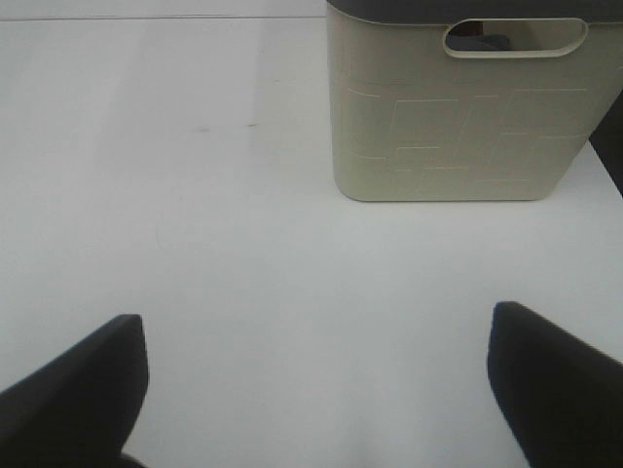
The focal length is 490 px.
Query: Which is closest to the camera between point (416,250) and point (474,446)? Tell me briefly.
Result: Point (474,446).
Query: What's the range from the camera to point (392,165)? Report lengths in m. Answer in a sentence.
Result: I'd estimate 0.422 m.
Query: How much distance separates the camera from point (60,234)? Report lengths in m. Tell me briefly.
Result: Looks like 0.444 m.
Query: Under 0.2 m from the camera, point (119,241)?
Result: no
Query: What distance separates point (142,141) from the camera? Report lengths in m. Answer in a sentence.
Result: The camera is 0.528 m from point (142,141).
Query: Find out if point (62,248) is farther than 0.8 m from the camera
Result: no
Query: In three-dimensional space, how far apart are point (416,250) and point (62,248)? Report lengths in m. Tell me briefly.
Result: Just about 0.314 m.
